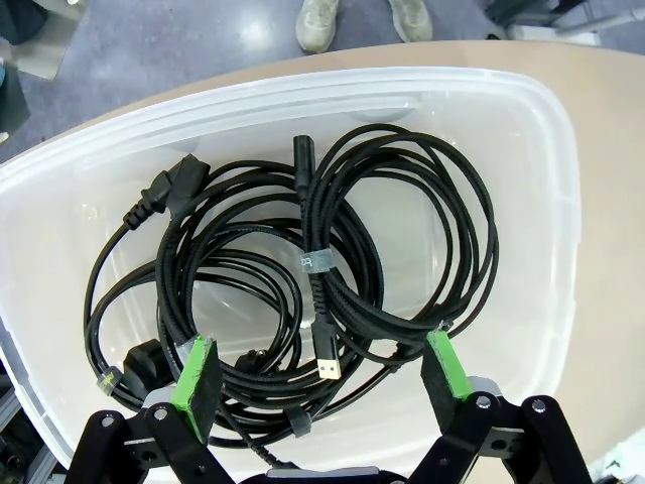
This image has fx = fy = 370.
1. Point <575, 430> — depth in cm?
37.0 centimetres
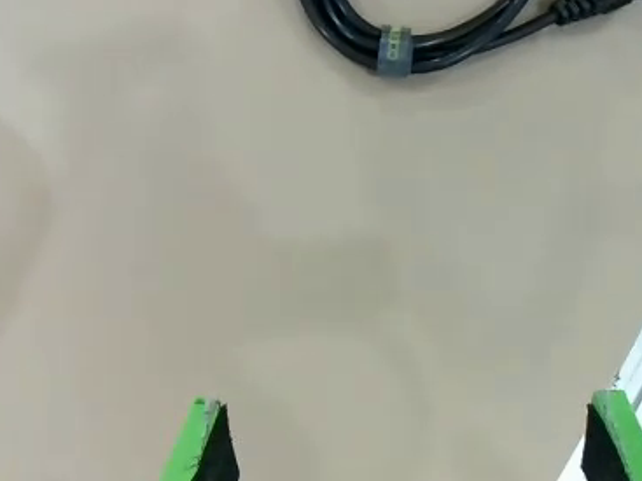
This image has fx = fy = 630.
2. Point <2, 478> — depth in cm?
26.9 centimetres
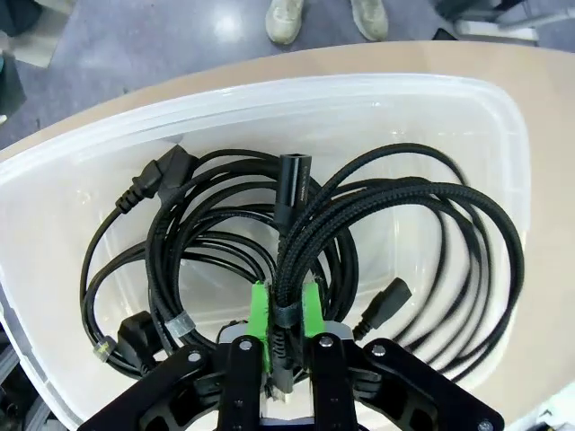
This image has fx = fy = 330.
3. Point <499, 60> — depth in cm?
24.2 centimetres
